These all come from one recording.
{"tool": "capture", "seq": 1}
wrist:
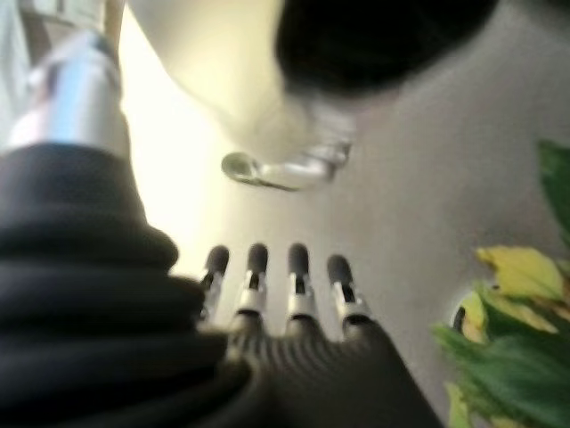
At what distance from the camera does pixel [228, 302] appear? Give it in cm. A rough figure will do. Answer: roughly 66 centimeters
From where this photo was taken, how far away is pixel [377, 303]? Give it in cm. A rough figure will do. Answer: roughly 65 centimeters
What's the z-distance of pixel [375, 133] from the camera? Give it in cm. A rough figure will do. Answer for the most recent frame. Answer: roughly 59 centimeters
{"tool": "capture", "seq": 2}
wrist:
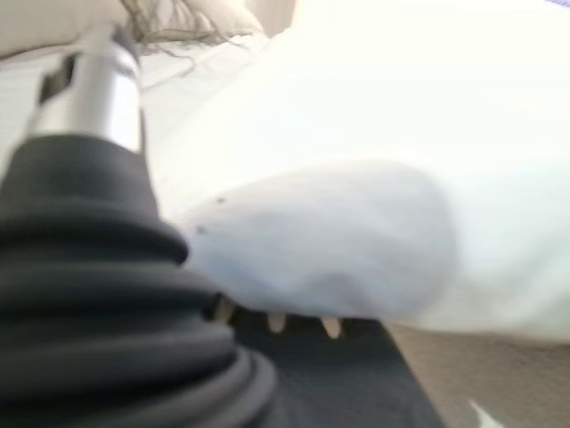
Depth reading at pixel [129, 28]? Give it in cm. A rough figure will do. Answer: roughly 75 centimeters
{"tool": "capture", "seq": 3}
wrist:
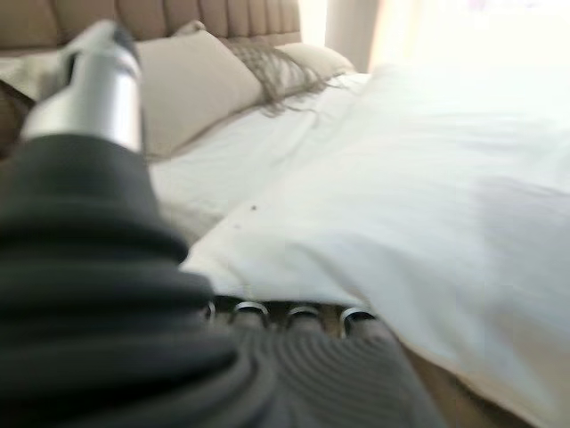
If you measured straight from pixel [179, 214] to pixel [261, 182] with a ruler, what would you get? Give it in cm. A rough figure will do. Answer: roughly 18 centimeters
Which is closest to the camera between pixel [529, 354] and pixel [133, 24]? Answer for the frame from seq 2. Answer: pixel [529, 354]
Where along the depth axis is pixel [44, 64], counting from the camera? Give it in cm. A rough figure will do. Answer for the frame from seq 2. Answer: roughly 50 centimeters
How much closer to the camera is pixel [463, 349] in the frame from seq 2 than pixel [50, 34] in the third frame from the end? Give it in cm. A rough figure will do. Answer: 16 centimeters
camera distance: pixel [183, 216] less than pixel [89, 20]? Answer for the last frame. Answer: yes
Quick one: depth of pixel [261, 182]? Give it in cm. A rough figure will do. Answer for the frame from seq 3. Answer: roughly 49 centimeters
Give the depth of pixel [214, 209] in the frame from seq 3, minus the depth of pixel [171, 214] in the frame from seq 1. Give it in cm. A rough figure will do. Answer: -14 centimeters
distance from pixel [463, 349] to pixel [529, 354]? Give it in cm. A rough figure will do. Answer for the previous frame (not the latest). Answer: roughly 5 centimeters
